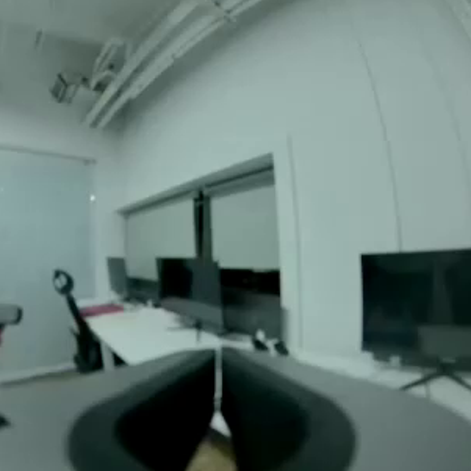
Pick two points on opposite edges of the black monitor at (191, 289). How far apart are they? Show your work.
Real size ≈ 34.8 cm
Edge pixels: (191, 258), (191, 318)
Size in pixels = 318 - 258 = 60 px
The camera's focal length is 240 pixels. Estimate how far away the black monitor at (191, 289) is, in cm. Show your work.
Distance from the camera = focal length × real size / size in pixels = 240 × 34.8 / 60 = 139.2 cm
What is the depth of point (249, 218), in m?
1.57
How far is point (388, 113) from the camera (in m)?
0.84
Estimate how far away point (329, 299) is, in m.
1.03
